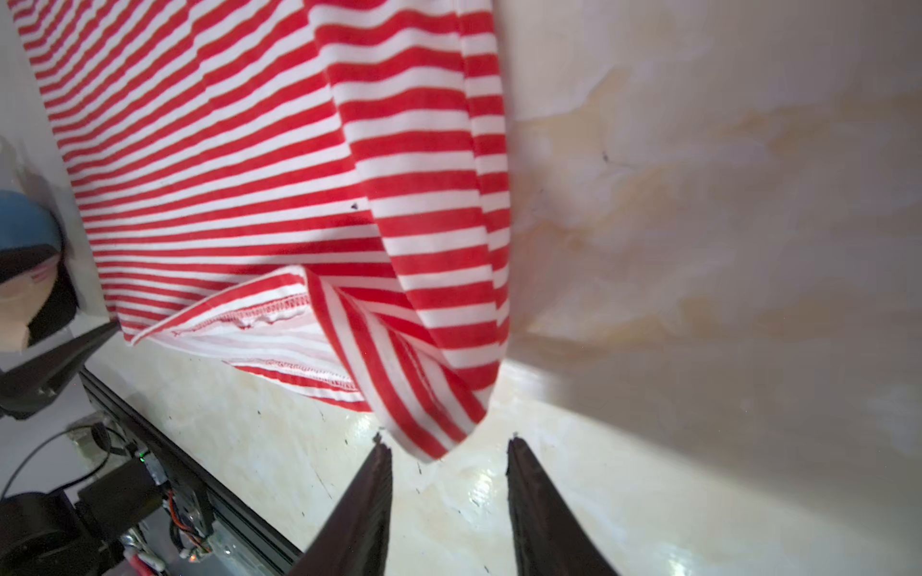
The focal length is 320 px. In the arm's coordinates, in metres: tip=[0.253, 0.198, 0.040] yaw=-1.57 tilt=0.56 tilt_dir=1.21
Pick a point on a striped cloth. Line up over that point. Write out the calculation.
Striped cloth: at (283, 138)
Where the gripper would land: (497, 401)
Gap right in the image ≈ -0.084 m
Gap up in the image ≈ 0.090 m
Image right, in the arm's axes = (cos(yaw), sin(yaw)) = (cos(-1.57), sin(-1.57)) = (0.001, -1.000)
Image up, in the arm's axes = (-sin(yaw), cos(yaw)) = (1.000, 0.001)
Move = gap right · image right + gap up · image up = -0.084 · (0.001, -1.000) + 0.090 · (1.000, 0.001) = (0.090, 0.084) m
Target = tip + move = (0.253, 0.198) + (0.090, 0.084) = (0.343, 0.282) m
Length of the move = √(0.090² + 0.084²) = 0.123 m
Lined up already (within 0.02 m)? 0.123 ≥ 0.02, so no
